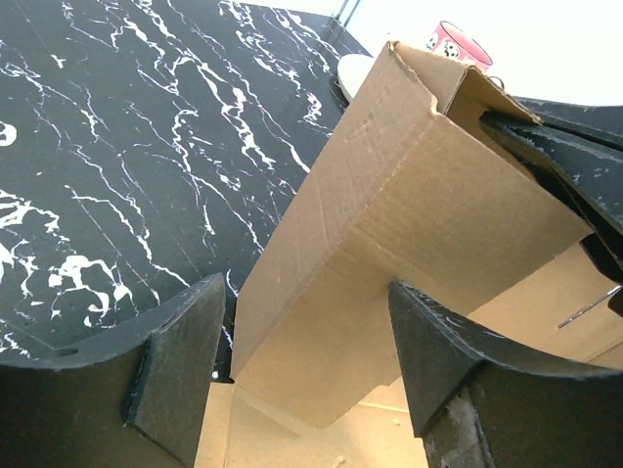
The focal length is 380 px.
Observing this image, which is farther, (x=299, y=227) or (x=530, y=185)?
(x=299, y=227)

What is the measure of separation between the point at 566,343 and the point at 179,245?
333mm

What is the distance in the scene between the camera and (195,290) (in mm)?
124

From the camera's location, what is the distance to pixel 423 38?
2.194 feet

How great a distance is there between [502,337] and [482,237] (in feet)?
0.170

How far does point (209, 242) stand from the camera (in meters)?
0.275

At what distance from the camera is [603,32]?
0.521 meters

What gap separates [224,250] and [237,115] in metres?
0.166

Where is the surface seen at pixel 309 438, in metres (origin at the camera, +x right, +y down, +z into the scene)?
(-0.001, 0.121, 0.225)

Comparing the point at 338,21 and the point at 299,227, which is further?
the point at 338,21

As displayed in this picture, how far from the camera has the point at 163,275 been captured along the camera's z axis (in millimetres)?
243

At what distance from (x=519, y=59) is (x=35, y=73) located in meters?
0.632

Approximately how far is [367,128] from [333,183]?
0.028 metres

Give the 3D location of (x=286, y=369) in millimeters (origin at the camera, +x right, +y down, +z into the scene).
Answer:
(-13, 68, 192)

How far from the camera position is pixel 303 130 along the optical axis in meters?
0.421

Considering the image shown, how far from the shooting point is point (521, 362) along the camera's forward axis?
2.68 inches

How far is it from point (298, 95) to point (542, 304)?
34.0 centimetres

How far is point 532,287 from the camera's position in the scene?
0.282 meters

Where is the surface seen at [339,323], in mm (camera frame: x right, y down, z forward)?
(12, 39, 167)

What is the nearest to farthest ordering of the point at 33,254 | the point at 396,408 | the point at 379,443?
1. the point at 33,254
2. the point at 379,443
3. the point at 396,408

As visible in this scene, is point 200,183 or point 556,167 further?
point 200,183

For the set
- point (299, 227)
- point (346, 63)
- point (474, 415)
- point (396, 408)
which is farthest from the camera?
point (346, 63)

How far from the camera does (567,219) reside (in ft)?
0.413
